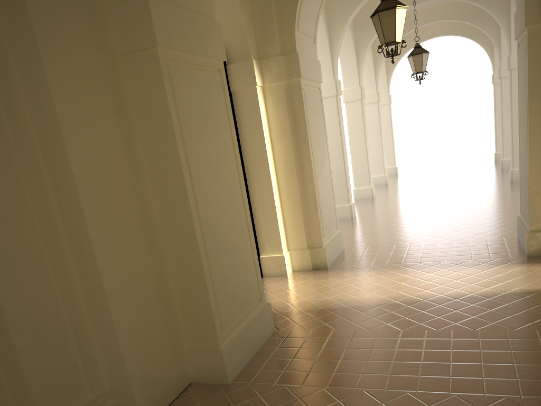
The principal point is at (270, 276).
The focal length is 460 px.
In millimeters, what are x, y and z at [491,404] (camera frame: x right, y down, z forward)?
(1960, 1135, 4112)

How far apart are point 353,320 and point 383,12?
4071 mm

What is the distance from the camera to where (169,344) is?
201 inches

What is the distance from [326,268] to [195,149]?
4841 millimetres

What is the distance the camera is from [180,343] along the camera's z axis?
5.29m

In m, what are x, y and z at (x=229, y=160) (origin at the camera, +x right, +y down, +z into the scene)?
(-0.50, -1.41, 5.62)

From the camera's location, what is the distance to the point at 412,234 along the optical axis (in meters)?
10.8

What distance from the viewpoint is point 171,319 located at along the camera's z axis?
5.14 meters

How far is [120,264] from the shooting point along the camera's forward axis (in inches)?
174

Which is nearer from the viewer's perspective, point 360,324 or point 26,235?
point 26,235

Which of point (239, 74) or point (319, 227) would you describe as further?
point (319, 227)

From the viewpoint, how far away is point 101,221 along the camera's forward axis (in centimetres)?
422

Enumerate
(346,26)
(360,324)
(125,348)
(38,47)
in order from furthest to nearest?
(346,26) → (360,324) → (125,348) → (38,47)

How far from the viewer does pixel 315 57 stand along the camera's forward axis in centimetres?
927

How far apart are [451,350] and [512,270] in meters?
2.95

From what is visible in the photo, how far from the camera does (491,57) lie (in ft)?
69.5

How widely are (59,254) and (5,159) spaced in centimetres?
89

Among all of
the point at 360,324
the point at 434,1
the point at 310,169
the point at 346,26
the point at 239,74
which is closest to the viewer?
the point at 360,324

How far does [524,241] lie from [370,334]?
406cm

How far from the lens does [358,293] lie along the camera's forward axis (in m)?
7.52

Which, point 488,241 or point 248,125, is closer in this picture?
point 248,125

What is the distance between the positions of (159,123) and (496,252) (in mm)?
6539

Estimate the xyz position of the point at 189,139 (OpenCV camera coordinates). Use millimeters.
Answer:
(-845, -1433, 4823)
